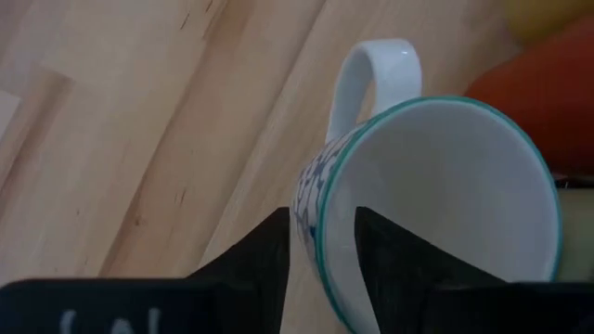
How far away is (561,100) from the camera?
5.40 inches

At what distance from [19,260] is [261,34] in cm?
23.5

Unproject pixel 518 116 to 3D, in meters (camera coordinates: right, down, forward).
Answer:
(0.118, -0.029, 0.160)

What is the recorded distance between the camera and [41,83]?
0.206 m

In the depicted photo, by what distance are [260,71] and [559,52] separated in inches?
7.18

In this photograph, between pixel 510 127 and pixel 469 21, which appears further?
pixel 469 21

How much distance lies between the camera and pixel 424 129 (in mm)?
114

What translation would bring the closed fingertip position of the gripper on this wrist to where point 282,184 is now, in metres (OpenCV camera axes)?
(-0.021, -0.010, 0.084)

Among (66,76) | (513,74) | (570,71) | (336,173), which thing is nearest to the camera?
(336,173)

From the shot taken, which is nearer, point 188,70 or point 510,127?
point 510,127

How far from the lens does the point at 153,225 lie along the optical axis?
220 millimetres

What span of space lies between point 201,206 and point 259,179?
0.208ft

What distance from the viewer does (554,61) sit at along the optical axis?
0.484 ft

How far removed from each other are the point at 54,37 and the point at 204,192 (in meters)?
0.149

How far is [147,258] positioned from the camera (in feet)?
0.718

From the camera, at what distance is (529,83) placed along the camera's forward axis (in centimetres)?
15.8

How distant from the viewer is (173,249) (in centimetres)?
22.2

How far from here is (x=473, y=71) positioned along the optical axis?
0.221 meters

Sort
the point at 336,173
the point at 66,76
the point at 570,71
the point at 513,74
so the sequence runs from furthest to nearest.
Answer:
the point at 66,76 > the point at 513,74 > the point at 570,71 > the point at 336,173

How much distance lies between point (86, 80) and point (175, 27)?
73 millimetres

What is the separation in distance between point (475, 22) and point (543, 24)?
0.135 feet

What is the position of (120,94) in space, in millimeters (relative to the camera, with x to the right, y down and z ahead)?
(-129, -55, 215)

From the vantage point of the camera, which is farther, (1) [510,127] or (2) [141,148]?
(2) [141,148]

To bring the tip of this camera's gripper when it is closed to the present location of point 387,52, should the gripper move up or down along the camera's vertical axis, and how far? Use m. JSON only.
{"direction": "up", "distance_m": 0.061}

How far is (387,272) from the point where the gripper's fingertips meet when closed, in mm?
35

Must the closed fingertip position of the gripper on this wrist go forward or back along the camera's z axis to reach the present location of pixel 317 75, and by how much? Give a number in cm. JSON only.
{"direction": "forward", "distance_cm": 8.9}

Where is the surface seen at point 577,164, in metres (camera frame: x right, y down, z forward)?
(0.130, -0.003, 0.139)
